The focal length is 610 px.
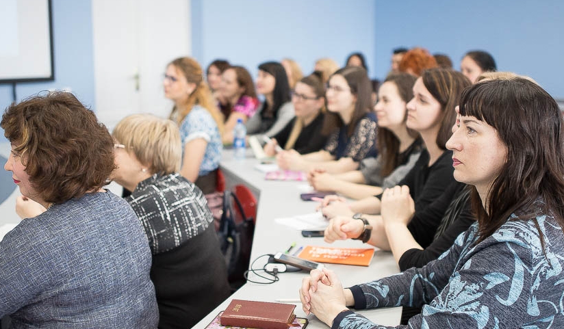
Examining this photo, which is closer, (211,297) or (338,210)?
(211,297)

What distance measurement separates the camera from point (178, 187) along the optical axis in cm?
221

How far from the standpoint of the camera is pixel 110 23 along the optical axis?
645 centimetres

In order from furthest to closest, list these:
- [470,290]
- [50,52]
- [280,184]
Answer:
[50,52], [280,184], [470,290]

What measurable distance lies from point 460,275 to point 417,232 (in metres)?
0.94

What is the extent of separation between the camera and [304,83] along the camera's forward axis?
4.36m

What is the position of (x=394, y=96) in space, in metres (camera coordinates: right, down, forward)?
(0.55, -0.33, 2.97)

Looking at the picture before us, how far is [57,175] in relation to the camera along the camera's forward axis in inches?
60.3

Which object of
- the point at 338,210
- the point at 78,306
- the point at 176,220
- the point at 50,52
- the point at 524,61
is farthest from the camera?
the point at 524,61

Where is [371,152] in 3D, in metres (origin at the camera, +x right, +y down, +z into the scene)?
(0.55, -0.07, 3.76)

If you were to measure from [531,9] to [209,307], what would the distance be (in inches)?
332

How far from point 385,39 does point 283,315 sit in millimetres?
9414

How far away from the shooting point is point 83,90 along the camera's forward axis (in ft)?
19.1

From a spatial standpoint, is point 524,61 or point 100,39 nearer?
point 100,39

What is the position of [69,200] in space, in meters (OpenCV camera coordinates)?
(-0.56, 0.09, 1.59)

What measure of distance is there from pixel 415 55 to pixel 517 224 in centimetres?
452

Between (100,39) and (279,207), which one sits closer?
(279,207)

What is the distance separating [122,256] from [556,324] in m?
1.05

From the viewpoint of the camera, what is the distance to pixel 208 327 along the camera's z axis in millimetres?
1567

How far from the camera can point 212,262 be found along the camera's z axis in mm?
2211

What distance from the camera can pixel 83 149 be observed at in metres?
1.58

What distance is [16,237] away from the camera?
4.83 feet

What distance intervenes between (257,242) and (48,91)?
1018 mm
